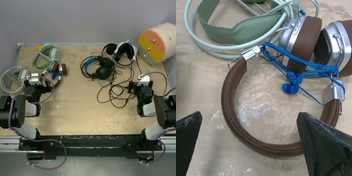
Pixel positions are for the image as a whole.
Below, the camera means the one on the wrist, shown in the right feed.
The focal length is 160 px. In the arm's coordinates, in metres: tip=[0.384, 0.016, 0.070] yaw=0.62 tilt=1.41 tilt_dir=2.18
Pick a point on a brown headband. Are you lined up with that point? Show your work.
Brown headband: at (229, 110)
Where the gripper would land if it went straight down: (251, 134)
Gap right in the picture ≈ -0.025 m
Gap up in the picture ≈ 0.018 m
Picture right, in the arm's axes = (cos(yaw), sin(yaw)) = (cos(0.62), sin(0.62)) = (0.814, 0.581)
Picture up, in the arm's axes = (-sin(yaw), cos(yaw)) = (-0.581, 0.814)
Move = gap right × picture right + gap up × picture up = -0.025 × (0.814, 0.581) + 0.018 × (-0.581, 0.814) = (-0.031, 0.000) m
New position = tip + move = (0.384, 0.016) + (-0.031, 0.000) = (0.353, 0.016) m
Length of the move = √((-0.031)² + 0.000²) = 0.031 m
Lined up (within 0.02 m)? 0.031 ≥ 0.02, so no
